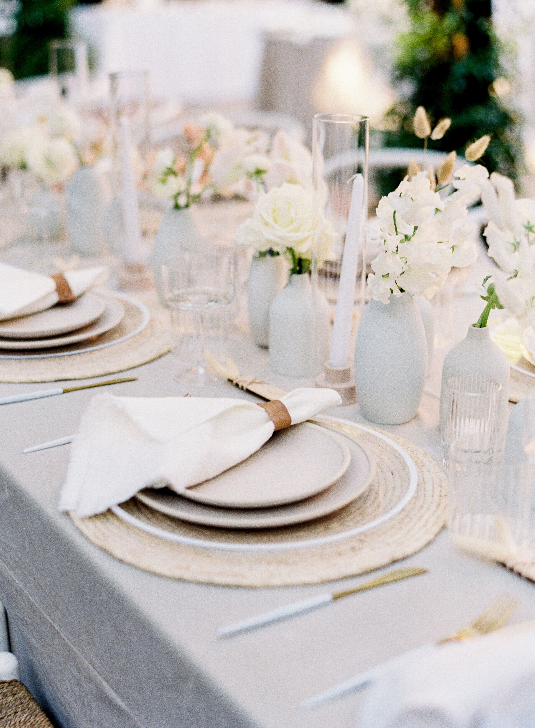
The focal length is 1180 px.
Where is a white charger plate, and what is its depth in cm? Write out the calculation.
Pixel: (287, 544)
Endpoints: (121, 520), (416, 482)
Size in the image = √((416 - 121)² + (520 - 482)²) = 297 px
True size ≈ 28.0 cm
Distance from the camera = focal length · true size / size in the image = 1180 · 28.0 / 297 = 111.2 cm
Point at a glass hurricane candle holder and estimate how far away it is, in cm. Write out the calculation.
Pixel: (346, 245)
Endpoints: (341, 116), (343, 400)
Size in the image = √((343 - 341)² + (400 - 116)²) = 284 px
True size ≈ 33.9 cm
Distance from the camera = focal length · true size / size in the image = 1180 · 33.9 / 284 = 140.9 cm
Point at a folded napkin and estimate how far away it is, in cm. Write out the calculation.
Pixel: (171, 441)
Endpoints: (68, 469), (339, 395)
Size in the image = √((339 - 68)² + (469 - 395)²) = 281 px
True size ≈ 28.1 cm
Distance from the camera = focal length · true size / size in the image = 1180 · 28.1 / 281 = 118.0 cm
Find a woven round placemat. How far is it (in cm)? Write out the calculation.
Pixel: (294, 560)
Endpoints: (93, 542), (445, 504)
Size in the image = √((445 - 93)² + (542 - 504)²) = 354 px
True size ≈ 33.5 cm
Distance from the camera = focal length · true size / size in the image = 1180 · 33.5 / 354 = 111.7 cm
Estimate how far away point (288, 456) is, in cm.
121.0
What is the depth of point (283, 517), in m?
1.11
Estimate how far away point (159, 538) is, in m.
1.12
